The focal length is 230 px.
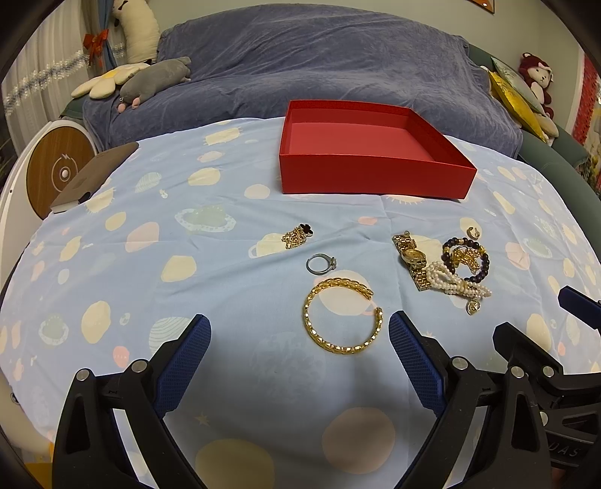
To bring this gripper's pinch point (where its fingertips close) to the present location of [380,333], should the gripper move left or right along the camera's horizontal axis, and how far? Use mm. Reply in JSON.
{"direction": "right", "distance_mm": 57}

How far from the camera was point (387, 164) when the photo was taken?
220 millimetres

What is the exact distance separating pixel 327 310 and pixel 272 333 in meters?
0.044

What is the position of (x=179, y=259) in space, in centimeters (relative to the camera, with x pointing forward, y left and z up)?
(19.3, 11.3, -0.6)

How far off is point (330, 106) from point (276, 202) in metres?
0.266

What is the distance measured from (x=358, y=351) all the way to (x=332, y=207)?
14.8 cm

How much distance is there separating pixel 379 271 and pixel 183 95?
1025mm

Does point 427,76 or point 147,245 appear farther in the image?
point 427,76

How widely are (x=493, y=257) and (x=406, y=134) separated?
0.300m

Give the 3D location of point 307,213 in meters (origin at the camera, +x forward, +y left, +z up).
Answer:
(0.233, -0.006, 0.040)

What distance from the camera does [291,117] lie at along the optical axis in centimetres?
37.7

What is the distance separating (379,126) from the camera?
39.7cm

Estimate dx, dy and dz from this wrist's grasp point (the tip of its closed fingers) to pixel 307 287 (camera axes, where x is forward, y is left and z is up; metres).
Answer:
(0.049, -0.005, 0.008)

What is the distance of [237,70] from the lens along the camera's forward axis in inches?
35.72

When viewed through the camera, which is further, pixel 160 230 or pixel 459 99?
pixel 459 99

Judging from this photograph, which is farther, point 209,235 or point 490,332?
point 209,235

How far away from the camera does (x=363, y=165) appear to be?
22.3 cm

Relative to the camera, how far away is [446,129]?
2.419ft

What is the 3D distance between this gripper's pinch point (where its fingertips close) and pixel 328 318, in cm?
4.0

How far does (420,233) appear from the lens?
217 millimetres

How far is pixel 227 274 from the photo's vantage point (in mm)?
184

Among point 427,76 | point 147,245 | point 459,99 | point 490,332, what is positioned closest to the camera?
point 490,332

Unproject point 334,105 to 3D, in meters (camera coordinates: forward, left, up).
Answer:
(0.371, -0.061, 0.276)

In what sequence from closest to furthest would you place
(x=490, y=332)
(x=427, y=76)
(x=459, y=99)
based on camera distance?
(x=490, y=332) → (x=459, y=99) → (x=427, y=76)

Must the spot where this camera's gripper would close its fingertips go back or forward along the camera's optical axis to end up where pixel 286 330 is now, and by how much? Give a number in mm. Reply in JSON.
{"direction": "forward", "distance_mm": 27}

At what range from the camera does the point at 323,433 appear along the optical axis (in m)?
0.111

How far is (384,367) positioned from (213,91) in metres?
1.016
